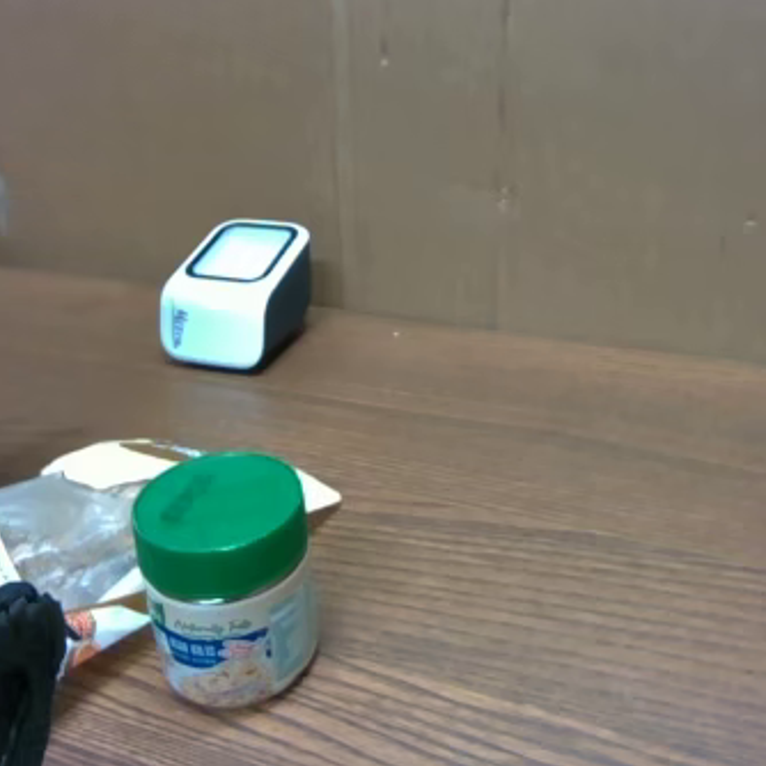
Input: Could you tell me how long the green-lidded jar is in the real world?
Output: about 10.2 cm
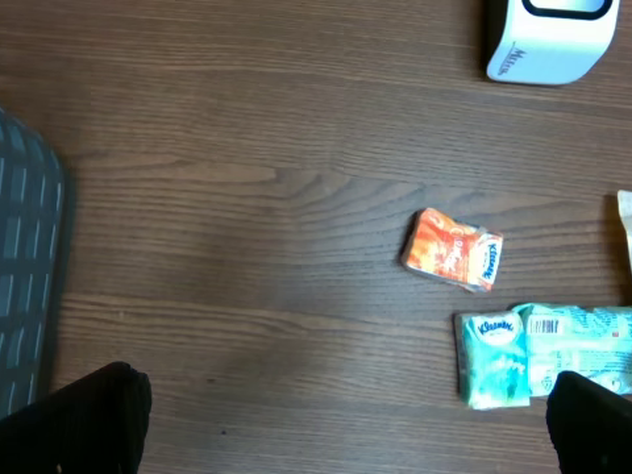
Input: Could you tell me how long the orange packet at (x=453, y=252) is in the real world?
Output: about 7.5 cm
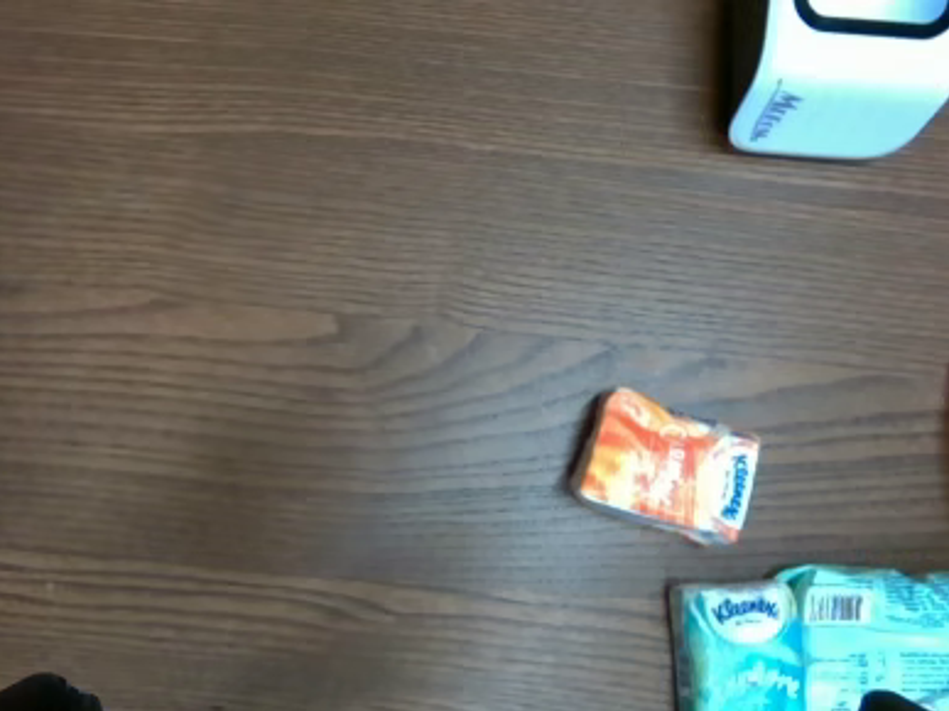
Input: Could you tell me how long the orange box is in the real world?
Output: about 7.5 cm
